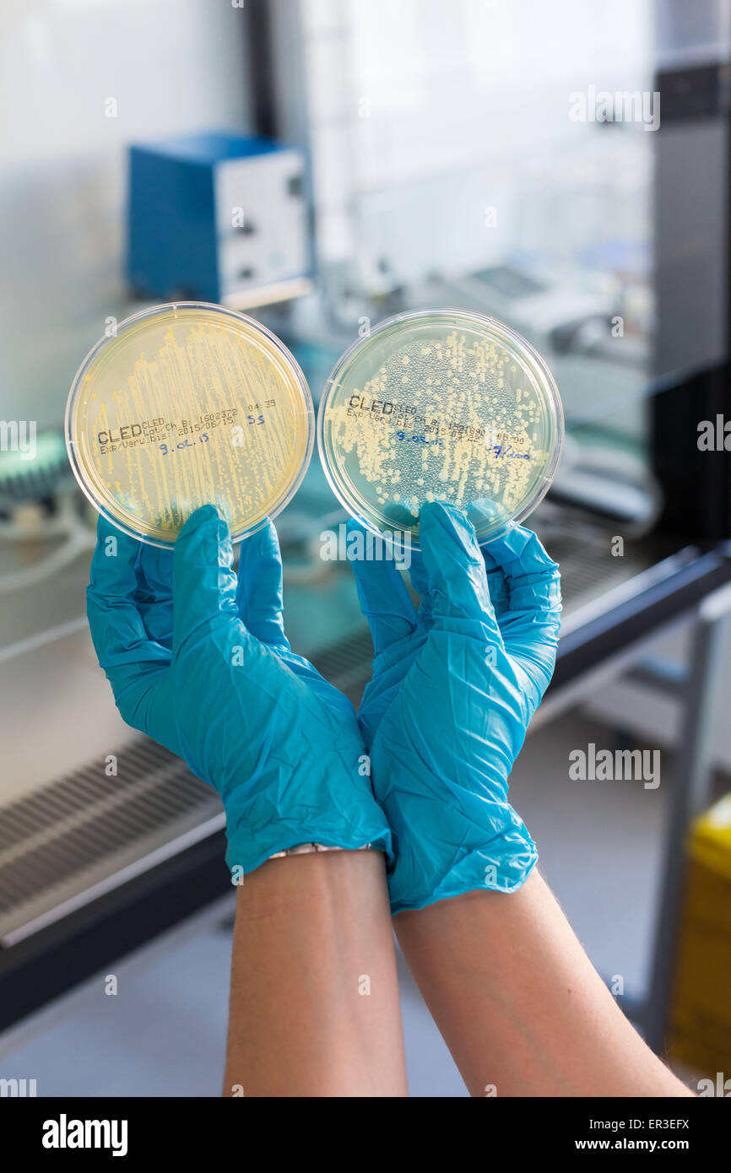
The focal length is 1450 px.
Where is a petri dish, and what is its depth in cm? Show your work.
Pixel: (188, 421)
Endpoints: (66, 440), (310, 402)
Size in pixels = sqrt((310 - 66)^2 + (440 - 402)^2) = 247 px
Actual size ≈ 9.3 cm
Depth = focal length * actual size / size in pixels = 1450 * 9.3 / 247 = 54.6 cm
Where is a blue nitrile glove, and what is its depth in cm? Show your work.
Pixel: (457, 700)
Endpoints: (442, 898), (467, 521)
Size in pixels = sqrt((467 - 442)^2 + (898 - 521)^2) = 378 px
Actual size ≈ 13.8 cm
Depth = focal length * actual size / size in pixels = 1450 * 13.8 / 378 = 52.9 cm
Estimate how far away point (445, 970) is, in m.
0.50
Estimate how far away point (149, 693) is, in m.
0.55
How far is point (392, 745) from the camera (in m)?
0.54
